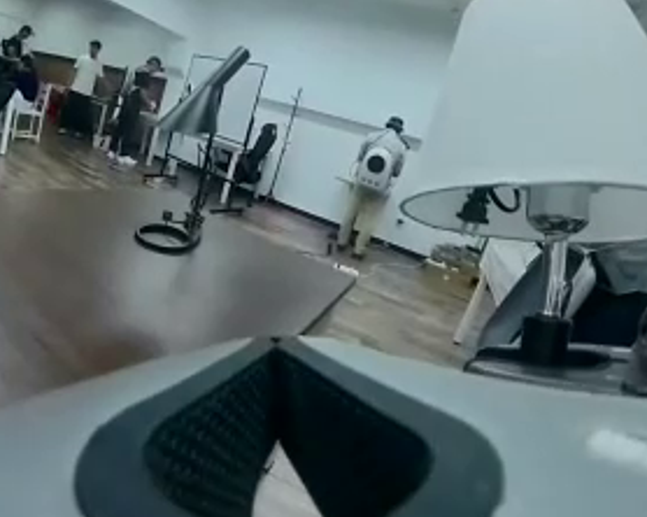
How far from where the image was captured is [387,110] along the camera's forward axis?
390.0 centimetres

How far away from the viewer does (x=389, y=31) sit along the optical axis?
3.619 meters

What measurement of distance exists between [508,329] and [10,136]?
198.46 inches

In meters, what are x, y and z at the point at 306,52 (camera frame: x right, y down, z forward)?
(-0.164, -2.564, 3.897)

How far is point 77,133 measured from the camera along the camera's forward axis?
14.034 ft

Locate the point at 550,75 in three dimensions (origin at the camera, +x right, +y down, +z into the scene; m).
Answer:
(0.119, -0.085, 0.150)

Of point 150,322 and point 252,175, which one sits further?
point 252,175

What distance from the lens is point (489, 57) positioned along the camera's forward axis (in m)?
0.181

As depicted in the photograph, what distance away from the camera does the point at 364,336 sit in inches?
89.61

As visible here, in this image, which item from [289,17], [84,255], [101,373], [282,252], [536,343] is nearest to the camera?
[536,343]

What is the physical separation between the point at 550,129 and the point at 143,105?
16.903 feet

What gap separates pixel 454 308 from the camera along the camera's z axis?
3201mm

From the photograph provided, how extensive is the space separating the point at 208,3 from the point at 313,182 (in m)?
3.070

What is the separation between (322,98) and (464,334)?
120.62 inches

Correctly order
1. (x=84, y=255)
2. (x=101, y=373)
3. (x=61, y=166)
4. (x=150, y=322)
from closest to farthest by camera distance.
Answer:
(x=101, y=373)
(x=150, y=322)
(x=84, y=255)
(x=61, y=166)

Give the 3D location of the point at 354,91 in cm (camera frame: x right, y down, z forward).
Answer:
(42.4, -197.5, 391.9)

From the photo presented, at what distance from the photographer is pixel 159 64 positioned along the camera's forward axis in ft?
13.188

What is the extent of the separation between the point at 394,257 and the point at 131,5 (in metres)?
4.545

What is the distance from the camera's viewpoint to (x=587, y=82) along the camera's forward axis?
0.138m

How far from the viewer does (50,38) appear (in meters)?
3.705

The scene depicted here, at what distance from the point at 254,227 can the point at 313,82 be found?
6.594ft

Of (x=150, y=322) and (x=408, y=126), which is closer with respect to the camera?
(x=150, y=322)

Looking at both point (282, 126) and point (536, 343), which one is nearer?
point (536, 343)
